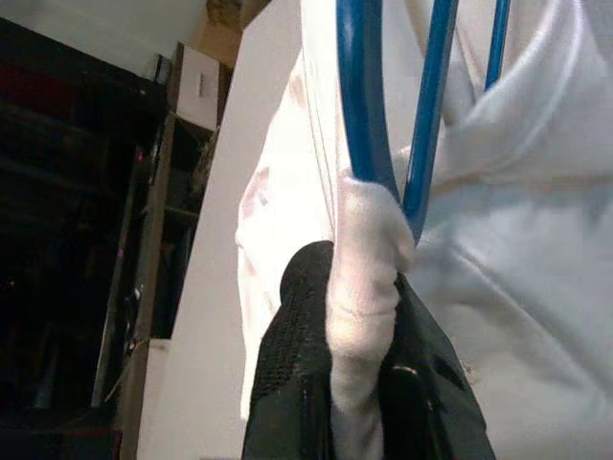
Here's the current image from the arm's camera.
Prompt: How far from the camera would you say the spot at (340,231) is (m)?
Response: about 0.060m

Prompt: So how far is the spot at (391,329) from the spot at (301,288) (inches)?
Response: about 0.8in

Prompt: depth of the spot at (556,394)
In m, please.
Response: about 0.153m

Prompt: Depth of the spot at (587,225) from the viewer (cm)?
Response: about 15.6cm

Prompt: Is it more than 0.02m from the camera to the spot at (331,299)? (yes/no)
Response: yes

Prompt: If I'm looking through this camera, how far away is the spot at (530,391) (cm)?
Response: about 16.0cm

